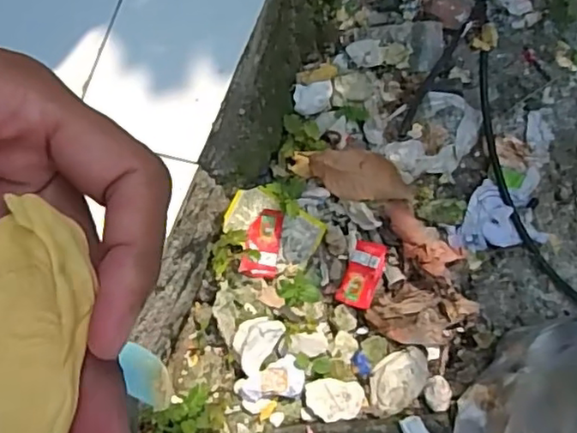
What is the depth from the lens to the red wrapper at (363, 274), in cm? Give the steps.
Edge pixels: (374, 242), (350, 307)
Physical size across the line of sight ≈ 6.6 cm
Apparent size = √((374 − 350)² + (307 − 242)²) = 69 px
Focal length ≈ 610 px
Distance from the camera = focal length × physical size / apparent size = 610 × 6.6 / 69 = 58.3 cm
